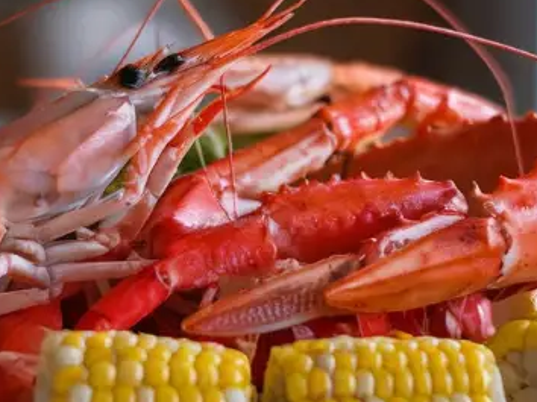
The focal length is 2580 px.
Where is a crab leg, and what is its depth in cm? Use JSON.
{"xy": [275, 241], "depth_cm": 73.5}
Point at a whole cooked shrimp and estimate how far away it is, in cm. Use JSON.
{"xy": [26, 232], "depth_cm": 71.9}
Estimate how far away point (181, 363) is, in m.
0.637
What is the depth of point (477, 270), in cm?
70.4
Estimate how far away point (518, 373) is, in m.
0.666
